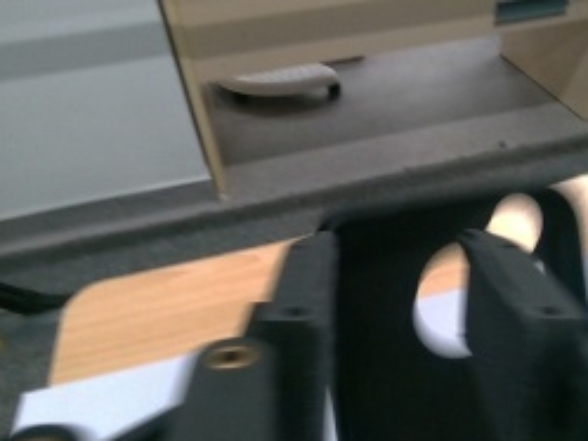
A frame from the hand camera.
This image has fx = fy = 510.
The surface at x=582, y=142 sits 146 centimetres from the camera.
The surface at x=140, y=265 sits 130 centimetres from the camera.
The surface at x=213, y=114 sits 184 centimetres from the camera.
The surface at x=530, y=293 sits 8 centimetres from the camera.
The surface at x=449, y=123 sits 162 centimetres from the camera.
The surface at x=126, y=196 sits 143 centimetres from the camera.
